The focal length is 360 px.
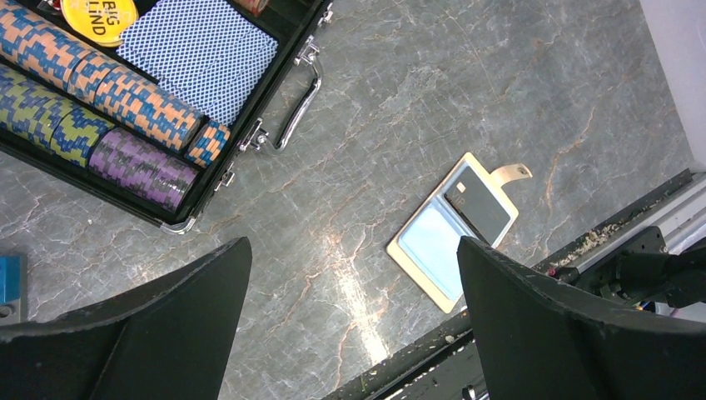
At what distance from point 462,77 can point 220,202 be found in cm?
31.3

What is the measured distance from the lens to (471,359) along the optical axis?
40.4cm

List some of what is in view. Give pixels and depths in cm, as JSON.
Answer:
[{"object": "holder", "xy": [434, 245], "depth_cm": 39.3}, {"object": "blue patterned block", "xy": [200, 54], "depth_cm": 30.3}]

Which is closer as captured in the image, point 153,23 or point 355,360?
point 153,23

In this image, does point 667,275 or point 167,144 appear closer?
point 167,144

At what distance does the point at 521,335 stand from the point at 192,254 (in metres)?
0.29

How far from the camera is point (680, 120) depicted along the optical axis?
59.2cm

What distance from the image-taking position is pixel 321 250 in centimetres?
35.5

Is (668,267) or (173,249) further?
(668,267)

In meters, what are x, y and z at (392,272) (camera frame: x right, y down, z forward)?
(0.035, 0.075, 0.379)

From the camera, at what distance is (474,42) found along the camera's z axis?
44.8 centimetres

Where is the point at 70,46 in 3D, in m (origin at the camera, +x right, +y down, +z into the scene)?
(-0.206, -0.111, 0.255)

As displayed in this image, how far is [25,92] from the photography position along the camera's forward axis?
24.4cm

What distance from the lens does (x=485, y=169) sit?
43.5 cm

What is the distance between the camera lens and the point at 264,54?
1.068 ft

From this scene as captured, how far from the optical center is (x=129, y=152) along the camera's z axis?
0.26 m

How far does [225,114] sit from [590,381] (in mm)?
308

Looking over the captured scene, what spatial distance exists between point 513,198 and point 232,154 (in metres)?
0.33
